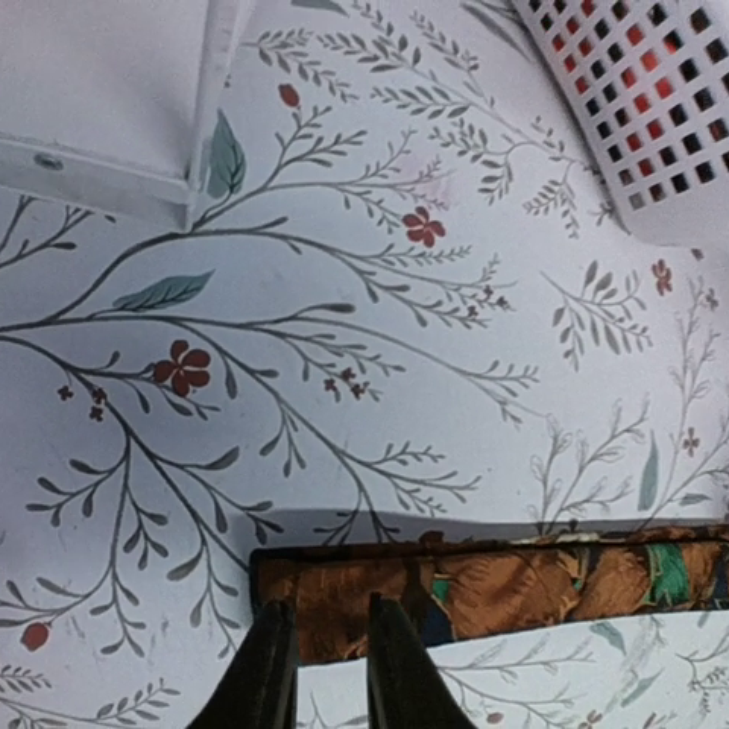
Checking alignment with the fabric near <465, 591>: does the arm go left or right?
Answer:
right
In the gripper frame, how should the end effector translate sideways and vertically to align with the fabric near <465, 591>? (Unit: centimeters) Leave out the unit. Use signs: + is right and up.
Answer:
4.1, -3.9
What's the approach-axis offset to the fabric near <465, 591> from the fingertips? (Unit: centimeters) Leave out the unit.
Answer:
3.7
